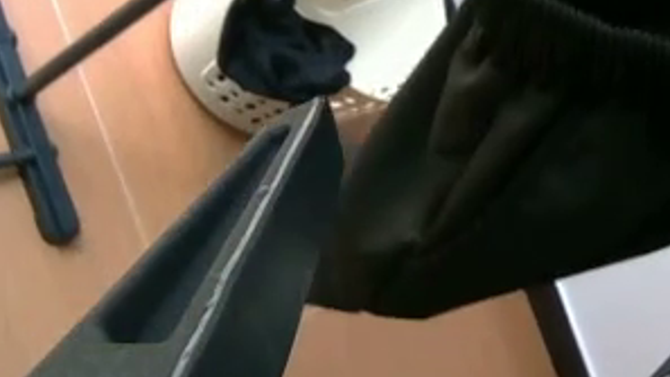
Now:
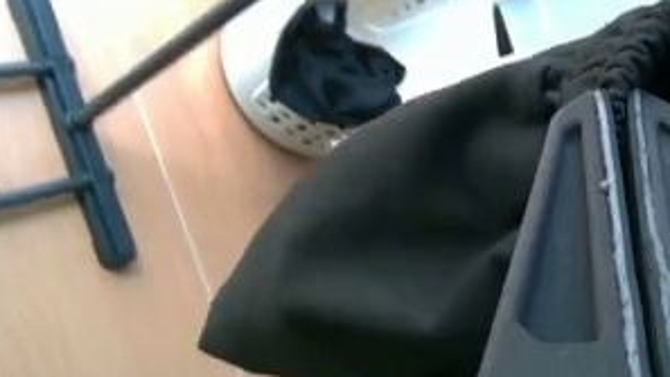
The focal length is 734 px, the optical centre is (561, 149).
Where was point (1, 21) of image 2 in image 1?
out of view
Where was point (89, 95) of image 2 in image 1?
[31, 69]
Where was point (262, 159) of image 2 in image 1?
[209, 137]
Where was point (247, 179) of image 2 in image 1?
[193, 157]
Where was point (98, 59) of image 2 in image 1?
[41, 34]
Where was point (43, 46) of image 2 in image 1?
out of view
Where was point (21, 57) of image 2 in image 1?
out of view
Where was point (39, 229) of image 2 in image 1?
out of view
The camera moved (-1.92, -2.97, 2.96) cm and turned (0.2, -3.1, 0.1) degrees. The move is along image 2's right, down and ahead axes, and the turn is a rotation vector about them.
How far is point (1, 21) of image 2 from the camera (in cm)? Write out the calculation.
Same point in image 1: out of view, so can't triangulate
Depth by eye ≈ 97.5 cm
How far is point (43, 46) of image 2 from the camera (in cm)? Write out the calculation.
Same point in image 1: out of view, so can't triangulate
Depth by eye ≈ 99.0 cm
